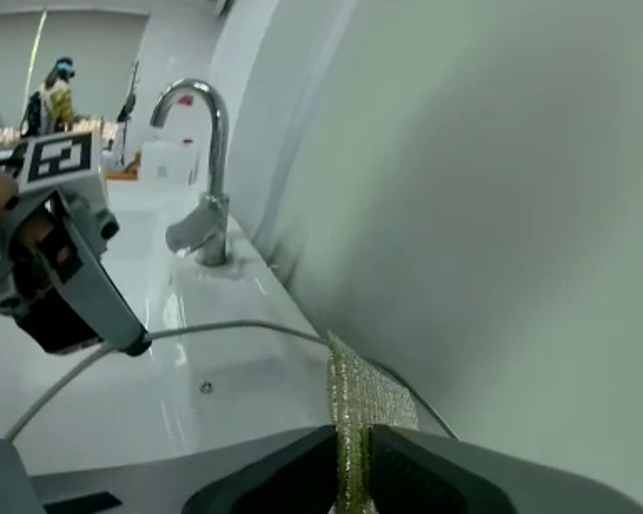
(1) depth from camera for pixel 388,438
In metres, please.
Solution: 0.080 metres
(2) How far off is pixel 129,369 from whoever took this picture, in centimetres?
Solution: 30.0 centimetres
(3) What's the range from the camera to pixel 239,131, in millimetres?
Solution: 584 millimetres
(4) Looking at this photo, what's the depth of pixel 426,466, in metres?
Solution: 0.056 metres
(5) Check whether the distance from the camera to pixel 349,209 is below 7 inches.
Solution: no
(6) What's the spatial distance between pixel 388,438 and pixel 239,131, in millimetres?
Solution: 665 millimetres
